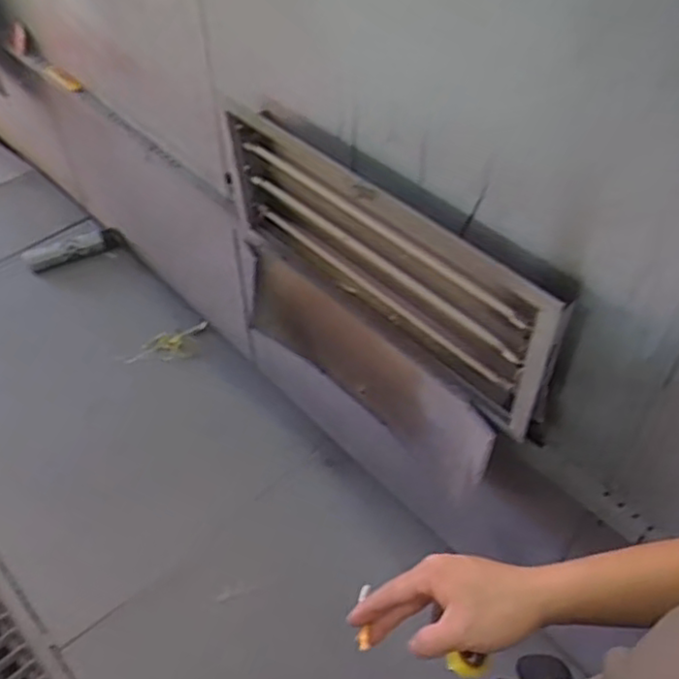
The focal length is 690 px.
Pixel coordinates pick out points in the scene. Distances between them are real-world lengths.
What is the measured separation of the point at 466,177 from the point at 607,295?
0.923 ft

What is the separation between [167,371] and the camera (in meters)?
1.913

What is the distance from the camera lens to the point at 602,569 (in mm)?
511

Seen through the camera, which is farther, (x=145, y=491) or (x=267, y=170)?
(x=145, y=491)

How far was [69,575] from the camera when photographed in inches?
64.25

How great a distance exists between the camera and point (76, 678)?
1.409 m

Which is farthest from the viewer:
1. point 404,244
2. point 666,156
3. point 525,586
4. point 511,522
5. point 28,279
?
point 28,279

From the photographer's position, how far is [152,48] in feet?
4.411

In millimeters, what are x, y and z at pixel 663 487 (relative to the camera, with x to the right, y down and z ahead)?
(450, 205, 962)

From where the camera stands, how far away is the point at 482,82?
2.495 ft

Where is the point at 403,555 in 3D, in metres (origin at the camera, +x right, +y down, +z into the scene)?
(0.155, 0.527, 1.694)

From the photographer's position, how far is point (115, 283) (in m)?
2.184

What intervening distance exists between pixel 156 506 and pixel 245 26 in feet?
3.915

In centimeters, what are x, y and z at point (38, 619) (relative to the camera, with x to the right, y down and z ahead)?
(-65.3, 60.7, 150.5)

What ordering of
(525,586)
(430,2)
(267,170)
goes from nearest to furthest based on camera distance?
(525,586), (430,2), (267,170)

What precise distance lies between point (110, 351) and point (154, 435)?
0.866 feet

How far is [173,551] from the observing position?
174.5cm

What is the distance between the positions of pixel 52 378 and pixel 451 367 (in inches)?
47.84

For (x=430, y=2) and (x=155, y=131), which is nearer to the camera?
(x=430, y=2)

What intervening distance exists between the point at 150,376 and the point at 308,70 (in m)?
1.077

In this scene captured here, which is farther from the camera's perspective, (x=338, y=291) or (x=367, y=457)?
(x=367, y=457)

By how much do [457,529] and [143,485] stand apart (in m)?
0.805

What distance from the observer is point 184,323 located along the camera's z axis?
217.3cm
